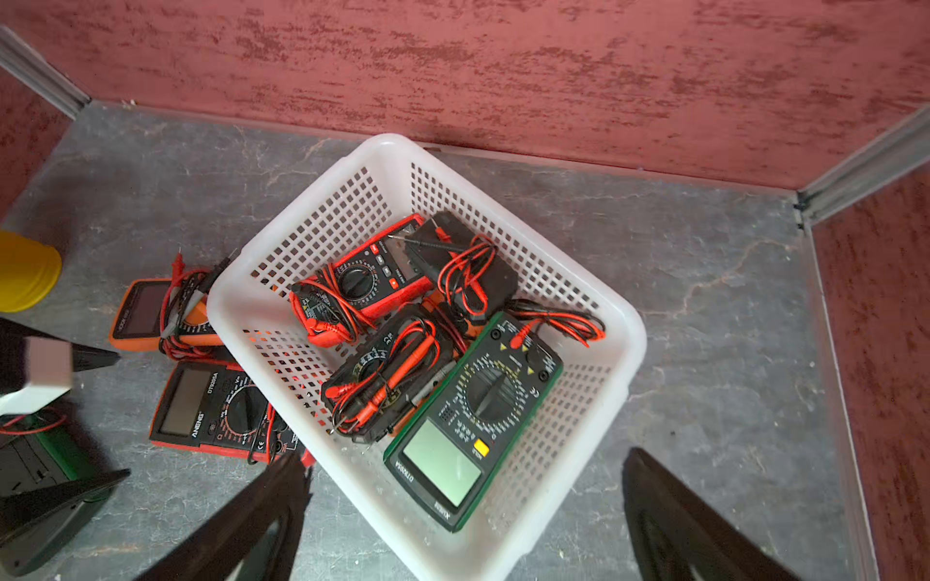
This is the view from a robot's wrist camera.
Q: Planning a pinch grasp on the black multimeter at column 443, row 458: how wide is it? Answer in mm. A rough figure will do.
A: 79 mm
